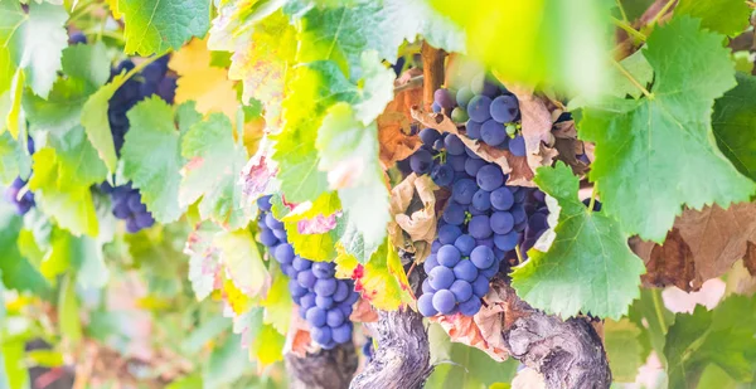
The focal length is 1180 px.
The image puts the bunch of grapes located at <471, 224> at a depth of 71.3cm.
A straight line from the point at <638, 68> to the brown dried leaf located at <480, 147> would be 10.2cm long.
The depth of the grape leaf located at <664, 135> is 64.7cm.
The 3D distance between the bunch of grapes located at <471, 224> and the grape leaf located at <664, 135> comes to 13.0cm.
